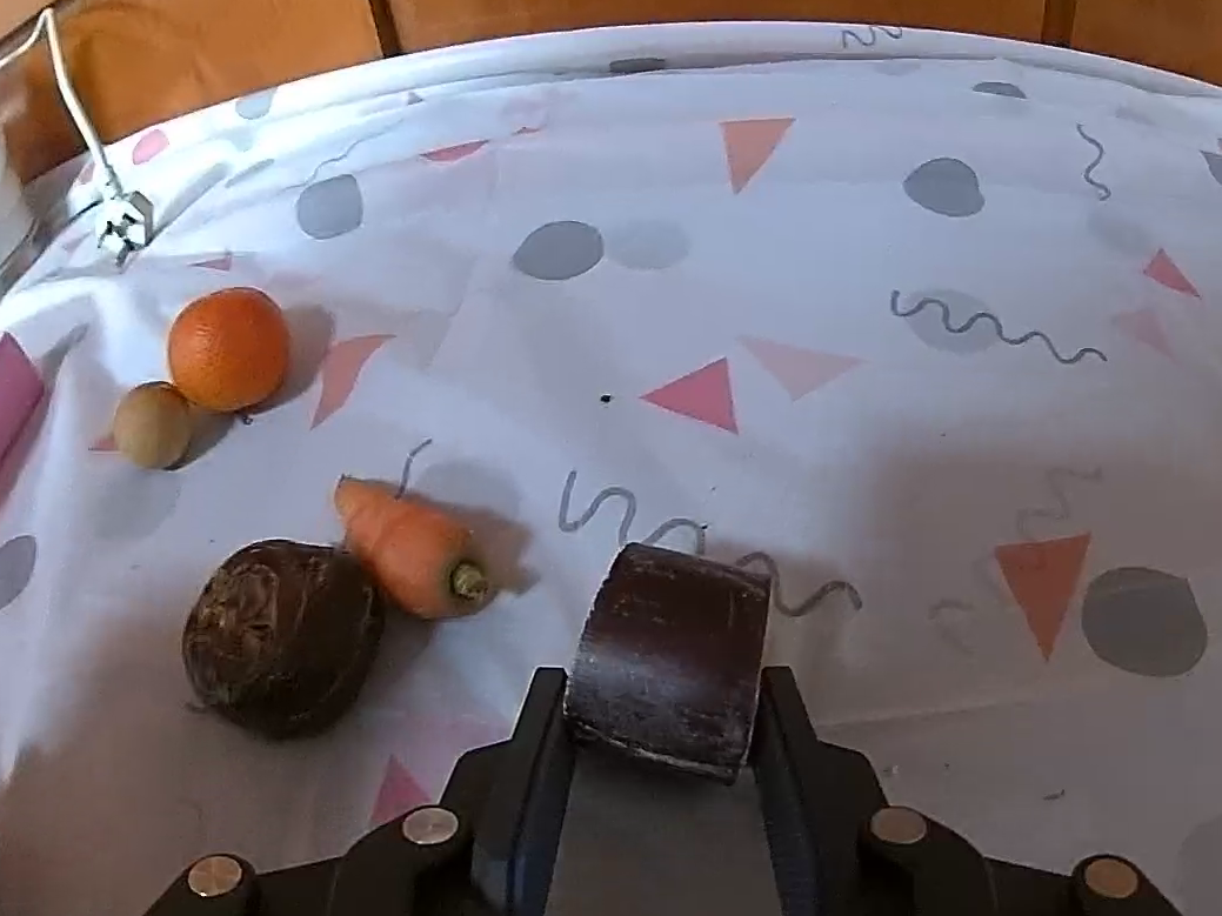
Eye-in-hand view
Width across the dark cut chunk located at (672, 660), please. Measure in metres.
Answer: 0.027 m
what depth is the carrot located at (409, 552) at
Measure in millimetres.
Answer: 134 mm
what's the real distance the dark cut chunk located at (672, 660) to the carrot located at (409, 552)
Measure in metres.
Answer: 0.061 m
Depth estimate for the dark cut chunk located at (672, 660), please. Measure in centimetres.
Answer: 10.1 cm
